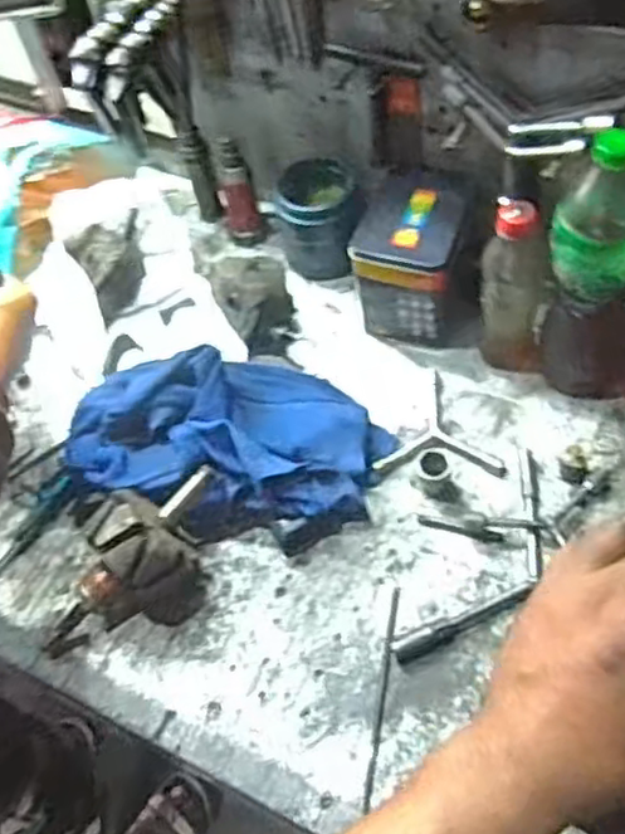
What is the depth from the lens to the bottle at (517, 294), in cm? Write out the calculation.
Edge pixels: (519, 198), (507, 372)
Physical size across the line of sight ≈ 16.4 cm
Size in the image = √((519 − 507)² + (372 − 198)²) = 174 px
Focal length ≈ 840 px
Distance = focal length × physical size ÷ size in the image = 840 × 16.4 ÷ 174 = 79.2 cm
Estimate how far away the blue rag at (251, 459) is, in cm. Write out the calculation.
Edge pixels: (78, 403), (367, 514)
Physical size across the line of sight ≈ 28.4 cm
Size in the image = √((367 − 78)² + (514 − 403)²) = 310 px
Distance = focal length × physical size ÷ size in the image = 840 × 28.4 ÷ 310 = 77.0 cm
